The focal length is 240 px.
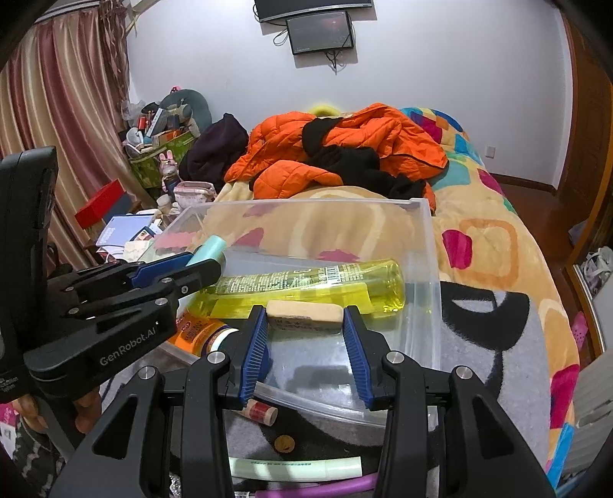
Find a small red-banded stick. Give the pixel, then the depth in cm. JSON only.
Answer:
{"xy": [261, 410], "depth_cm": 13.5}

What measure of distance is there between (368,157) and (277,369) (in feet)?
1.54

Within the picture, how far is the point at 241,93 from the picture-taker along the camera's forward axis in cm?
141.6

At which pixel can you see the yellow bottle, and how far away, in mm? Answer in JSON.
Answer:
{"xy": [307, 285], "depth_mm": 174}

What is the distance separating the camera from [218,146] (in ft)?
2.81

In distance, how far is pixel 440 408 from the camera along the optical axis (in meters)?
0.06

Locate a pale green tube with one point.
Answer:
[295, 467]

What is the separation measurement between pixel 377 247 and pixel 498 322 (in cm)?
13.3

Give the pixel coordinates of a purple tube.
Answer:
(345,485)

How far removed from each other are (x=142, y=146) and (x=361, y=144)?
68.60 inches

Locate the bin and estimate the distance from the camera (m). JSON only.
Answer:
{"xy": [425, 268], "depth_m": 0.130}

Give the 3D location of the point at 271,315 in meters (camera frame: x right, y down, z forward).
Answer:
(-0.016, 0.032, 0.122)

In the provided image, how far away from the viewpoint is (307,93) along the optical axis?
136.5 centimetres

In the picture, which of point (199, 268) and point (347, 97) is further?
point (347, 97)

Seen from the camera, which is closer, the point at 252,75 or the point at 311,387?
the point at 311,387

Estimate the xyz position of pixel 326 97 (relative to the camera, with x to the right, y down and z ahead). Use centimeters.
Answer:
(17.0, -107.6, 136.9)

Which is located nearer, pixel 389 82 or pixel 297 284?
pixel 297 284

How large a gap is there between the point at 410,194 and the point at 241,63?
1.58 metres

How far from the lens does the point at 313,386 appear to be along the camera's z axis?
15.4 centimetres

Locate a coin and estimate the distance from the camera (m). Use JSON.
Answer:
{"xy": [284, 443], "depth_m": 0.120}

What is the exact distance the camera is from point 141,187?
159.8 cm

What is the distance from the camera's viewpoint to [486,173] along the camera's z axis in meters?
0.57

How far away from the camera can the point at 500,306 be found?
15.2cm
